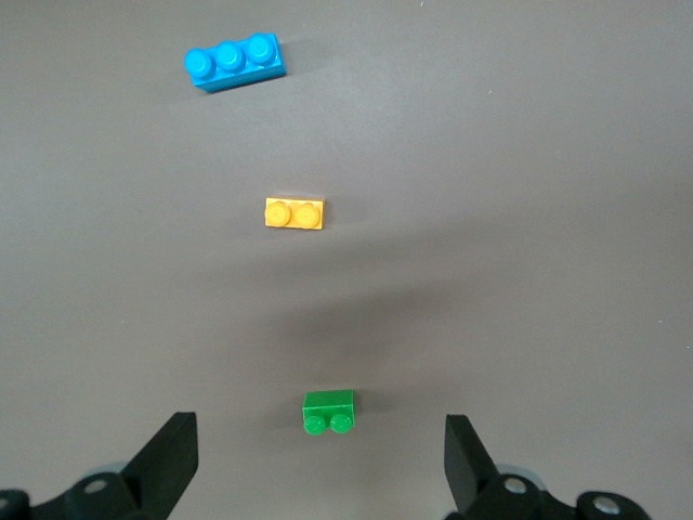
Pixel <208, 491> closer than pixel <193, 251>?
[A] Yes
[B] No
[B]
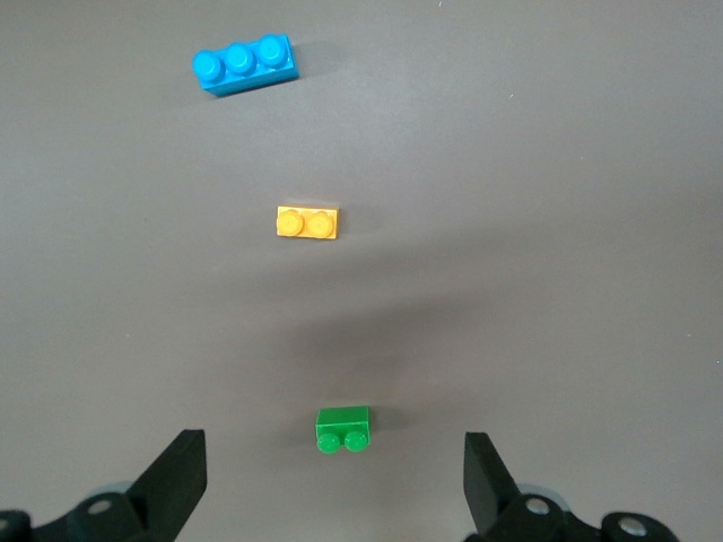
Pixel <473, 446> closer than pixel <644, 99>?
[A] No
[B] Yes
[B]
